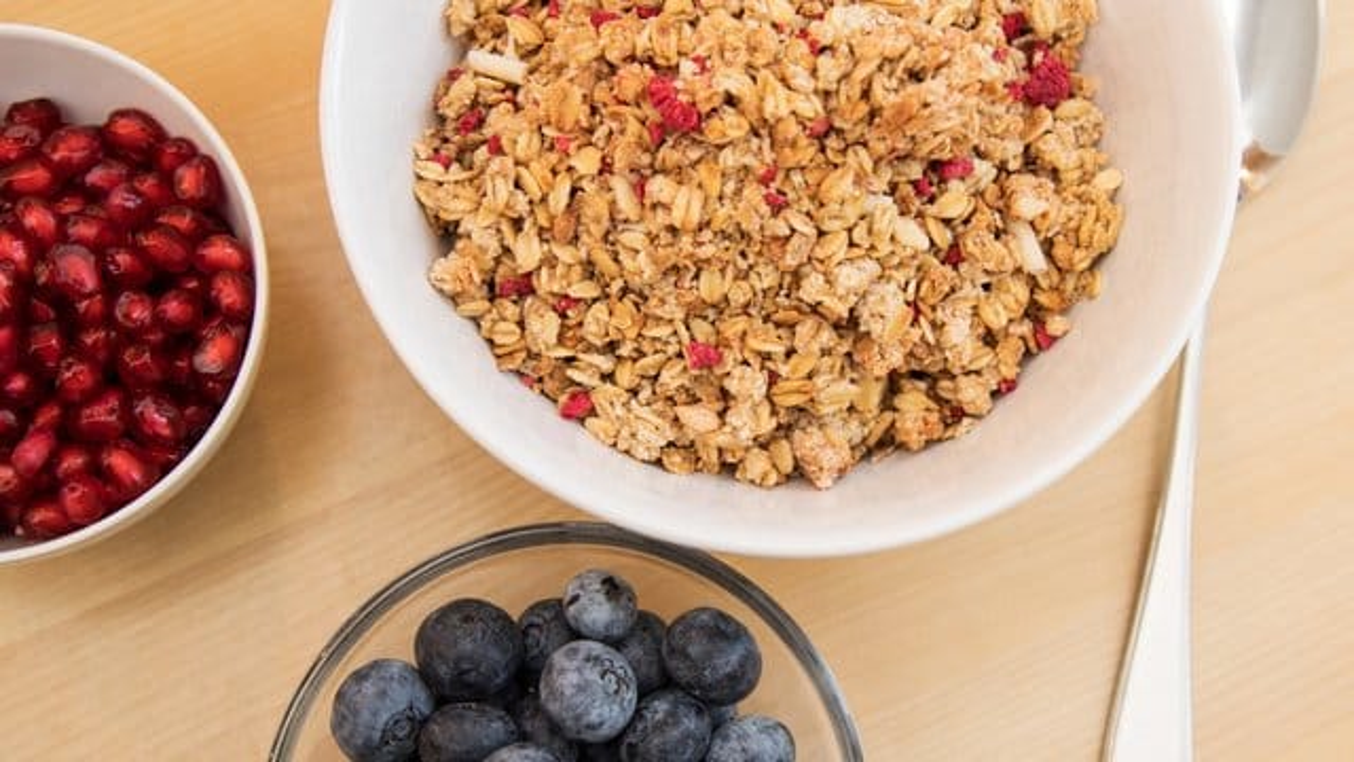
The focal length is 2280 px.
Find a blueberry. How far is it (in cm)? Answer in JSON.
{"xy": [468, 650], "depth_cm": 33.9}
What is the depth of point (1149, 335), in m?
0.325
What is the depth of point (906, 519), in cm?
32.3
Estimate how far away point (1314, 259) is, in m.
0.382
